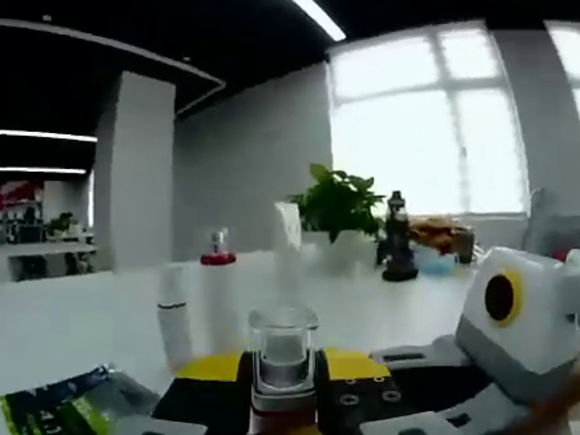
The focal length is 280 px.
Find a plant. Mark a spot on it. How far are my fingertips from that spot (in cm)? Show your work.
Where the fingertips would meet: at (270, 331), depth ≈ 12.4 cm
Plant: at (337, 205), depth ≈ 92.1 cm
Ahead = object depth − fingertip depth = 92.1 − 12.4 = 79.7 cm
Right of the fingertips ≈ 20.7 cm
Down from the fingertips ≈ -10.7 cm
Distance = √(ahead² + right² + down²) = √(79.7² + 20.7² + (-10.7)²) = 83.0 cm
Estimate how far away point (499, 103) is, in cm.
156.9
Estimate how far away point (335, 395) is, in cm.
7.3
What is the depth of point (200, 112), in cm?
357.8
